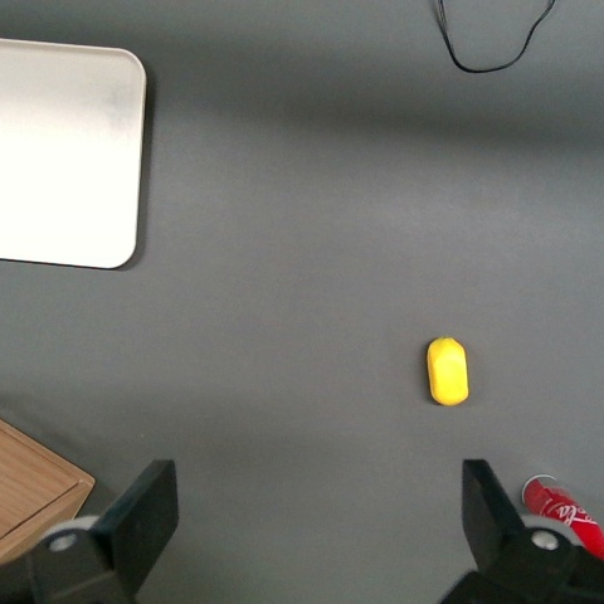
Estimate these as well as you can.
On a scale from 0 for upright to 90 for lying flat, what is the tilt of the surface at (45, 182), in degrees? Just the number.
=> 90
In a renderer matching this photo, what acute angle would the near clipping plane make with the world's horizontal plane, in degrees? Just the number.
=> 7
